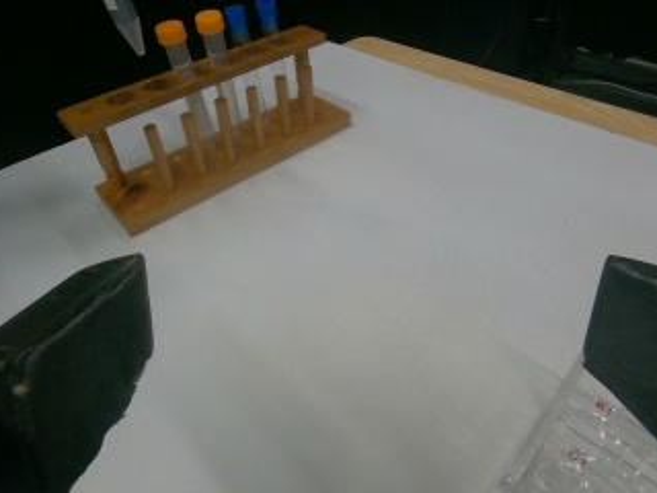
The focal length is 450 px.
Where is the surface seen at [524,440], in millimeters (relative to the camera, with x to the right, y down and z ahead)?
(99, 98, 225)

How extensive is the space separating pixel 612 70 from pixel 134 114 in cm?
214.0

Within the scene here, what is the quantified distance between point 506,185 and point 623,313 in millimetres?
318

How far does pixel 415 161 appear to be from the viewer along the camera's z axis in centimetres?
40.7

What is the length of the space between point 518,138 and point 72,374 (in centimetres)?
43.8

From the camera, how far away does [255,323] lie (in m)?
0.28

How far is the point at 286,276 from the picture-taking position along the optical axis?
31.2 cm

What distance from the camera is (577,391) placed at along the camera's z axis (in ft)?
0.78

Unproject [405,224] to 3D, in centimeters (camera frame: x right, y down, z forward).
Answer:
(5.9, -1.7, 34.5)

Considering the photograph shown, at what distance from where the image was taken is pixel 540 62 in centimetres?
159.5

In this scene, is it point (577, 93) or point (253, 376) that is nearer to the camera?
point (253, 376)

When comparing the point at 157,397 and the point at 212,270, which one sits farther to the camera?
the point at 212,270

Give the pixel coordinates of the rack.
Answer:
[204,124]

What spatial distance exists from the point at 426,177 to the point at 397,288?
0.425ft

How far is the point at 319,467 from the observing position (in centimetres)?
21.9

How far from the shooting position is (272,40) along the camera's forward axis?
396 mm

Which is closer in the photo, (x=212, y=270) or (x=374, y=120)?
(x=212, y=270)

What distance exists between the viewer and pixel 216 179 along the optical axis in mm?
376
